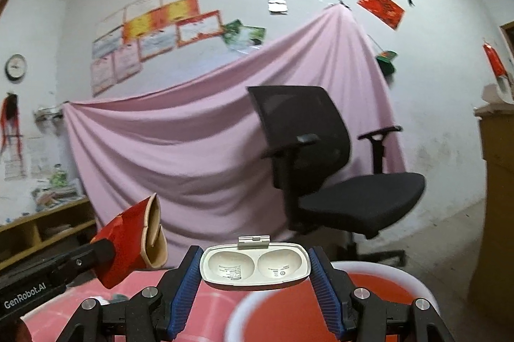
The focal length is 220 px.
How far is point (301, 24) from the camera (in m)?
0.97
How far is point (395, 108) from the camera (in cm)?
102.7
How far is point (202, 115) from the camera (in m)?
1.02
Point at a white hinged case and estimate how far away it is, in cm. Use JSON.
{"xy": [255, 265], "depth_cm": 10.8}
